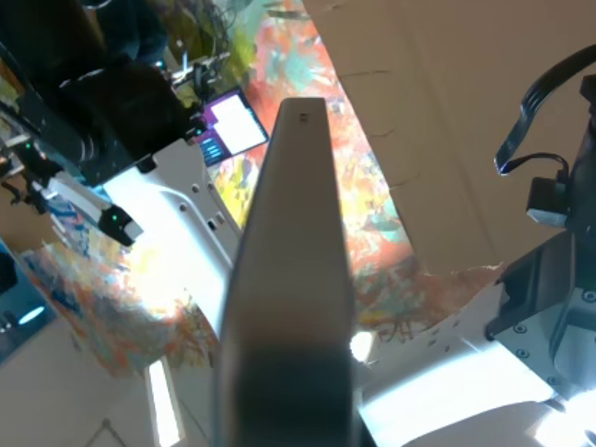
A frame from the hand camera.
<question>How far from the camera would you say point x=25, y=270 is? Give it in metres.</question>
<answer>Close to 3.99 m.</answer>
<question>depth of point x=213, y=40
Give it in metres.</question>
<answer>It's about 2.15 m away.</answer>
<question>Can you tell how far point x=106, y=414 is from the camera? Give it in metres.</question>
<answer>Depth: 3.81 m.</answer>
<question>Does point x=348, y=81 fall at a range of less than 1.2 m from the camera? Write 1 for yes and 0 for no.</question>
<answer>1</answer>
<question>In this picture, how far from the camera is point x=474, y=252? Give it in metres.</question>
<answer>Roughly 0.90 m.</answer>
<question>How long would a straight line from point x=213, y=40 to point x=348, y=81 be? Give it in metres.</question>
<answer>It comes to 1.54 m.</answer>
